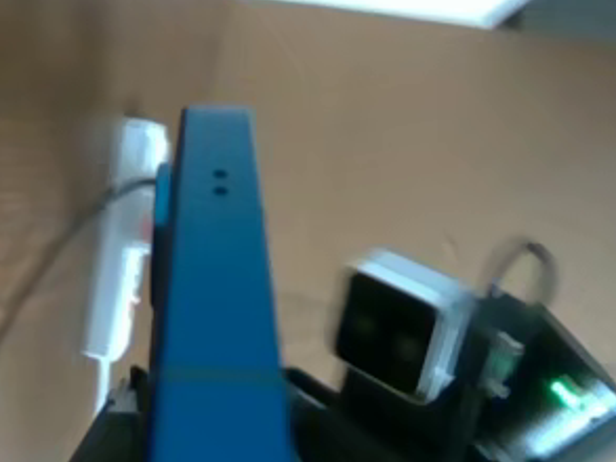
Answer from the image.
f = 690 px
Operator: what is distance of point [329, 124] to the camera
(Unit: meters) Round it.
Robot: around 0.95 meters
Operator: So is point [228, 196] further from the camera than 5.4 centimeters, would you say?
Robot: yes
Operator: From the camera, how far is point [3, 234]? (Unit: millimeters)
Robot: around 355 millimeters
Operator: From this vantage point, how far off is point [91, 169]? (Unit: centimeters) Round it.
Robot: around 49 centimeters
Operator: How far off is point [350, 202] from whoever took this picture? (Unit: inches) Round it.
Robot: around 38 inches
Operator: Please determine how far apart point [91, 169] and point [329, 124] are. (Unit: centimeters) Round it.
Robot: around 51 centimeters
